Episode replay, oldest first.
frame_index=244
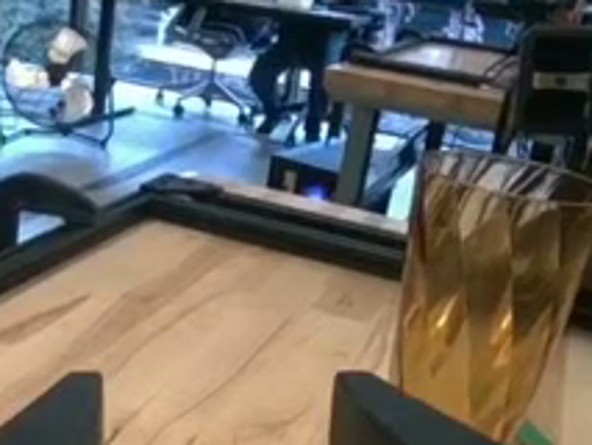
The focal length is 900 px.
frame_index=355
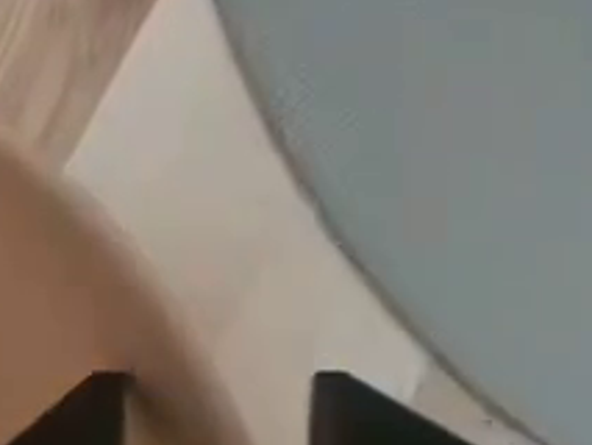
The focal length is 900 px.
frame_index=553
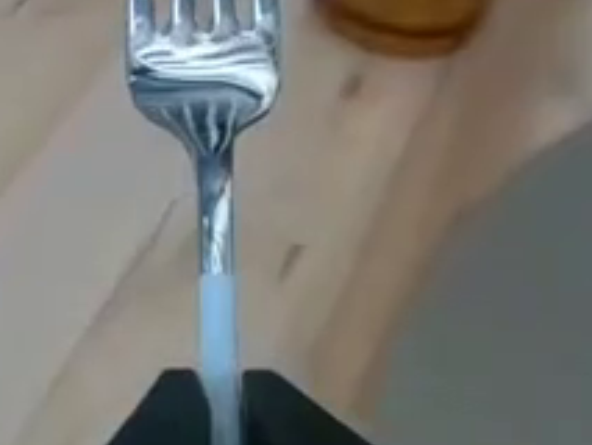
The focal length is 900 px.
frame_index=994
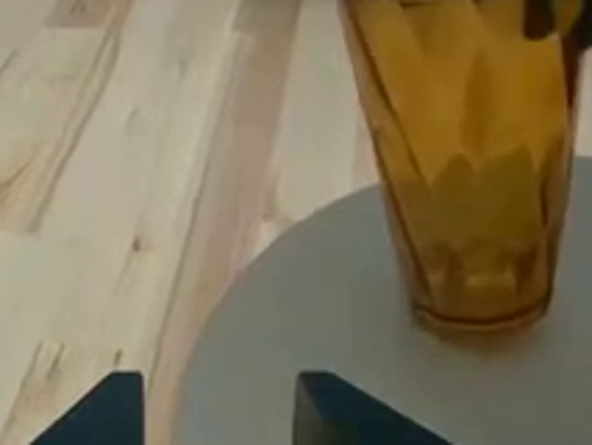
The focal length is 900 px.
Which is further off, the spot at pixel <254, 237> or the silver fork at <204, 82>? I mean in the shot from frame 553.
the spot at pixel <254, 237>

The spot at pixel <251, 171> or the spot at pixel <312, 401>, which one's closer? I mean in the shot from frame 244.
the spot at pixel <312, 401>

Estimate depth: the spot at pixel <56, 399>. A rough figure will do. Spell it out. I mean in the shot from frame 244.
nine centimetres

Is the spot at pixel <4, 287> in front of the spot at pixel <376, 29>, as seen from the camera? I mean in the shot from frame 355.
yes

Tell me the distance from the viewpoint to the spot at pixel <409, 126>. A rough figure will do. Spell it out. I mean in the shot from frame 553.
twenty-nine centimetres

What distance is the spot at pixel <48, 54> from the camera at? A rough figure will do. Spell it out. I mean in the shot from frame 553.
twenty-nine centimetres

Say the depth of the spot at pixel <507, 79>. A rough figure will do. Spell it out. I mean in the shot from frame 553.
thirty-one centimetres

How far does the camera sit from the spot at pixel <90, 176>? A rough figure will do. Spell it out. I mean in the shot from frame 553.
twenty-six centimetres

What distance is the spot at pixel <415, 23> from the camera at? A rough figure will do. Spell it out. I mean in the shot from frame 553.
thirty-one centimetres

